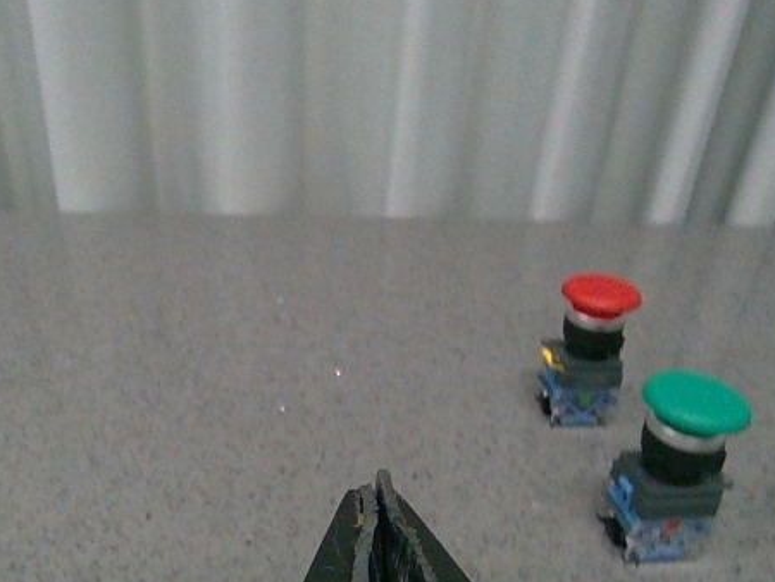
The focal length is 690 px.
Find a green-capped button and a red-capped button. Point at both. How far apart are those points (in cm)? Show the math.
Green-capped button: at (694, 403), depth ≈ 25.9 cm
Red-capped button: at (598, 295), depth ≈ 33.4 cm
Offset across the image ≈ 4.8 cm
Depth offset = 33.4 - 25.9 = 7.5 cm
Distance = √(offset across the image² + depth offset²) = √(4.8² + 7.5²) = 8.9 cm
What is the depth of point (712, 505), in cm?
27.0
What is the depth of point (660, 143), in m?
0.634
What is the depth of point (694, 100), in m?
0.605
